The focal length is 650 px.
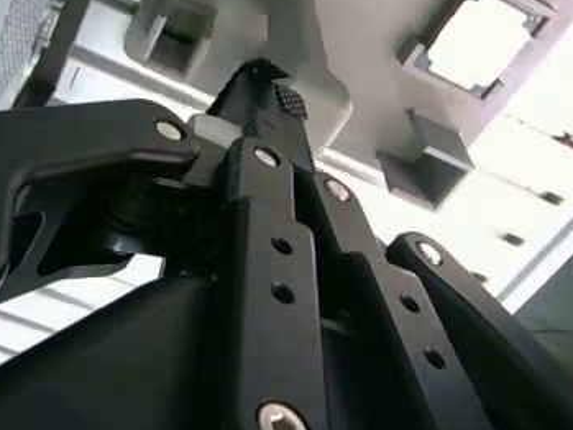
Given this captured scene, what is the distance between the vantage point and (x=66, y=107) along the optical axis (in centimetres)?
10.3

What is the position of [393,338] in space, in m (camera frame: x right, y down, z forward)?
(0.014, 0.016, 0.091)

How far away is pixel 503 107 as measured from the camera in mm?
396

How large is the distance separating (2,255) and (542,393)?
0.080 m

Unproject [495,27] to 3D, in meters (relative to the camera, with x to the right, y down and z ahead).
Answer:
(0.110, -0.099, 0.347)

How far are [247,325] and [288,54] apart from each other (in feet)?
0.651

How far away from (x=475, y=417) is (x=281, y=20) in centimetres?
25.2

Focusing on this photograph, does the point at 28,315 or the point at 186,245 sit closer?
the point at 186,245

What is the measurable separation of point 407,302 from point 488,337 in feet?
0.060

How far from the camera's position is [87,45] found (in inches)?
14.20

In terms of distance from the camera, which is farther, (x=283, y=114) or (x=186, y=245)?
(x=283, y=114)

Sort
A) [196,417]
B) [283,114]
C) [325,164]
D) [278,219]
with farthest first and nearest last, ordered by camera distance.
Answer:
[325,164]
[283,114]
[278,219]
[196,417]

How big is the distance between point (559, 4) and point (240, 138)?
295 millimetres

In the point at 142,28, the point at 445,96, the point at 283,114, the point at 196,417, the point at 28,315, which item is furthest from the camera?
the point at 28,315

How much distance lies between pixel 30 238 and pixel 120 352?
0.033m

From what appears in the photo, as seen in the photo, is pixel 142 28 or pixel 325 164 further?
pixel 325 164

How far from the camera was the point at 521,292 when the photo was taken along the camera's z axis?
0.498 meters

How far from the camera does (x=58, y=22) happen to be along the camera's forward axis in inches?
12.96

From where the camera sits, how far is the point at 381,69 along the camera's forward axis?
37.5 centimetres

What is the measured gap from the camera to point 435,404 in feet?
0.270

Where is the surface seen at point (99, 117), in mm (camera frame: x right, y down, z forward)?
(-31, -16, 106)

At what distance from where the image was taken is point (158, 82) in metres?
0.379

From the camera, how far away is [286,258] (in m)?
0.094
